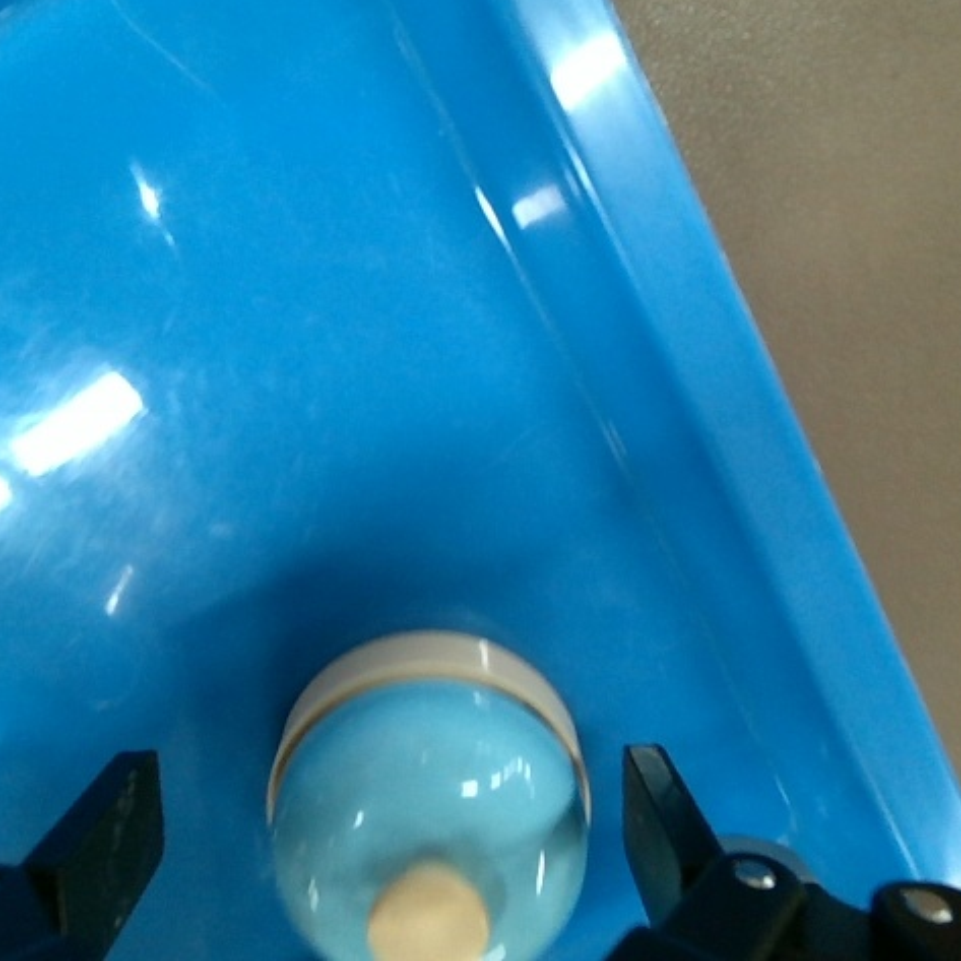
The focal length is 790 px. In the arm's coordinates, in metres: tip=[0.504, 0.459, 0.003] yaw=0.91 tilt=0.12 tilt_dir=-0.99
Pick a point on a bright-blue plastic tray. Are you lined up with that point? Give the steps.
Bright-blue plastic tray: pixel (360, 259)
Spot straight below the gripper: (391, 762)
Offset right in the picture ~ -0.003 m
Offset up in the picture ~ 0.102 m
Picture right, in the arm's axes = (cos(yaw), sin(yaw)) = (cos(0.91), sin(0.91)) = (0.614, 0.790)
Picture up, in the arm's axes = (-sin(yaw), cos(yaw)) = (-0.790, 0.614)
Move = offset right * picture right + offset up * picture up = -0.003 * (0.614, 0.790) + 0.102 * (-0.790, 0.614) = (-0.082, 0.060) m
Target = tip + move = (0.504, 0.459) + (-0.082, 0.060) = (0.422, 0.519) m
Distance to move = sqrt((-0.082)**2 + 0.060**2) = 0.102 m
Lined up (within 0.02 m)? 0.102 >= 0.02, so no
